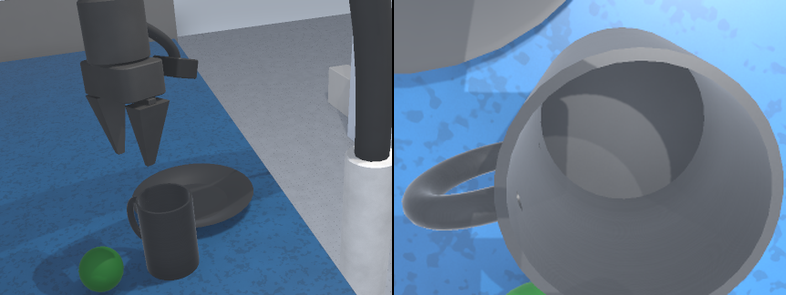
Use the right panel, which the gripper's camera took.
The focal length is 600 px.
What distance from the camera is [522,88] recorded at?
0.816ft

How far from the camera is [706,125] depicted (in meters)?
0.242

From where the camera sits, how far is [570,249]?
0.186 meters

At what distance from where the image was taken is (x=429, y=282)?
0.269m

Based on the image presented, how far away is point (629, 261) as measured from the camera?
0.630ft

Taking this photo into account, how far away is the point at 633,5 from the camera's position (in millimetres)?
241

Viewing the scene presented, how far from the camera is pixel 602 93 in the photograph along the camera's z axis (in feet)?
0.803

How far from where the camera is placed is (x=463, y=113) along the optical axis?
0.251 metres
